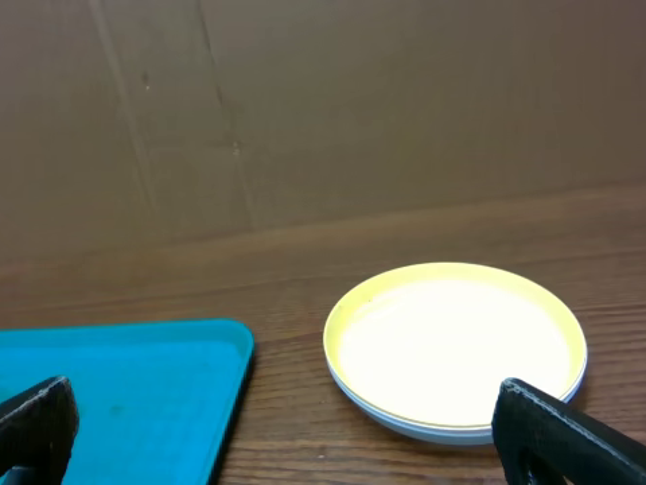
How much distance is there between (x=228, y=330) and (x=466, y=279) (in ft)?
0.746

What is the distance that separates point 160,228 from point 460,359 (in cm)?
48.7

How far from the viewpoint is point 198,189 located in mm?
625

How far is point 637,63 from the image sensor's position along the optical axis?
522 millimetres

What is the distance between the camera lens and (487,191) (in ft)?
1.970

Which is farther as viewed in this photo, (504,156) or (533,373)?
(504,156)

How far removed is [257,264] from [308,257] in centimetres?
6.5

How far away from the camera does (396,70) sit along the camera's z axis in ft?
1.767

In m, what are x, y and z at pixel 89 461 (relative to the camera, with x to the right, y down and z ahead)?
(-0.173, 0.162, 0.306)

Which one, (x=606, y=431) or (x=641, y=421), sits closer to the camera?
(x=606, y=431)

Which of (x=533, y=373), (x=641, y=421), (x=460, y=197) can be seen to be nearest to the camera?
(x=641, y=421)

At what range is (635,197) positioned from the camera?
1.777ft

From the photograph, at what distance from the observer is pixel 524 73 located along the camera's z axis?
0.533 m

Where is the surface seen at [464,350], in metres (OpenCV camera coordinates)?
(0.110, 0.085, 0.353)

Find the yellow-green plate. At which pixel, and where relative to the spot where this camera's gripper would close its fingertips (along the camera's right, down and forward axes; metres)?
(456,353), offset (0.113, 0.052, 0.257)

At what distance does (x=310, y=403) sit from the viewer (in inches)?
13.08

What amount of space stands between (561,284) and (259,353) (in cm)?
28.2

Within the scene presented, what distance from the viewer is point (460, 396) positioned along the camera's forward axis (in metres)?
0.315
